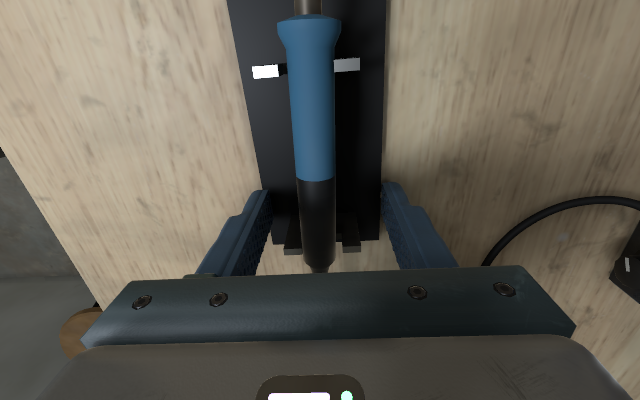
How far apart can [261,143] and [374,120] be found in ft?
0.203

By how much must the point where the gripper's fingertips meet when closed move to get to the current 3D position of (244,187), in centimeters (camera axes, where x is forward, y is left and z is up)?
(0.7, 5.0, 0.8)

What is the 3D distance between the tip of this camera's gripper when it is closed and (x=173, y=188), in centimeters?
9.6

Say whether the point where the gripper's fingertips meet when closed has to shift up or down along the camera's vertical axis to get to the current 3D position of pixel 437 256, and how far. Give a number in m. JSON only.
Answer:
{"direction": "down", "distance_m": 0.019}

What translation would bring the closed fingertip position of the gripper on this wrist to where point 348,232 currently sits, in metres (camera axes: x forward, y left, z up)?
(-0.013, -0.012, -0.017)

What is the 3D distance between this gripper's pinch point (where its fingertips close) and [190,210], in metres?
0.090

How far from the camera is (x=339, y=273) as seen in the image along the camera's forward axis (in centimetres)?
7.6

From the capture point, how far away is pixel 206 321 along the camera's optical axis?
0.065 meters

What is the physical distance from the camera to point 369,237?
0.178 metres

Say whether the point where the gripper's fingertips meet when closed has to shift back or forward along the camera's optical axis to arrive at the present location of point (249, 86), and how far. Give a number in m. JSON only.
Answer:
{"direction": "back", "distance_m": 0.026}

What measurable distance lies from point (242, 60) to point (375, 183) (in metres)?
0.094

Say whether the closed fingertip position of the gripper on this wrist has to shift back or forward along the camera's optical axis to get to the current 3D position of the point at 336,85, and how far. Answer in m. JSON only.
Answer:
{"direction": "back", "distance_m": 0.028}

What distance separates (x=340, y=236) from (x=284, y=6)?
113 millimetres

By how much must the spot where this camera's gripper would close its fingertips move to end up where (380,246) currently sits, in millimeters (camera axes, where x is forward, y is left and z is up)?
(25, -38, -31)

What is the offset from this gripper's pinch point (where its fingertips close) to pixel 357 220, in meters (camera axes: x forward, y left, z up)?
(0.009, -0.020, -0.012)

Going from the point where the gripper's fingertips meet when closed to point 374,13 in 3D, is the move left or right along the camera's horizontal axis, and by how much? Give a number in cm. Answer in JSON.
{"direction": "right", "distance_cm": 2.1}

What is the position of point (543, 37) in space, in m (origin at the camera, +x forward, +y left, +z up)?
(0.130, -0.105, 0.076)

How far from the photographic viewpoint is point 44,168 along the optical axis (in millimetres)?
169

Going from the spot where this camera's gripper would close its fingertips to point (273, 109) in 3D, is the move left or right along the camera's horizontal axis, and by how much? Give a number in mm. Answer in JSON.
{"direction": "left", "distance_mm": 28}

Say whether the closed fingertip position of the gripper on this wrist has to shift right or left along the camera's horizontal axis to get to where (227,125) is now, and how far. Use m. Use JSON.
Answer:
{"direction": "left", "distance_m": 0.055}
